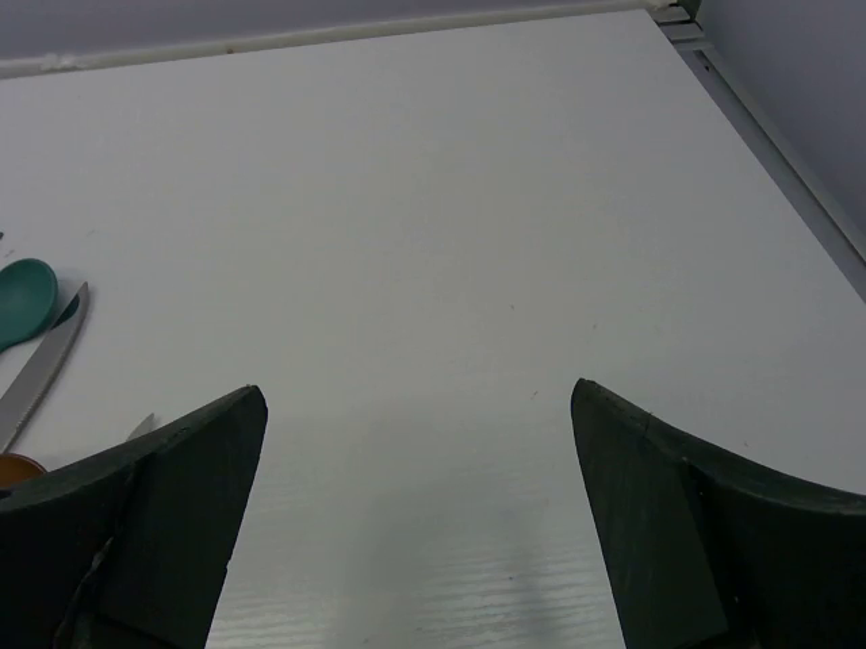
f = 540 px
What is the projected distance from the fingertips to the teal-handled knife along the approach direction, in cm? 6.8
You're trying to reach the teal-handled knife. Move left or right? left
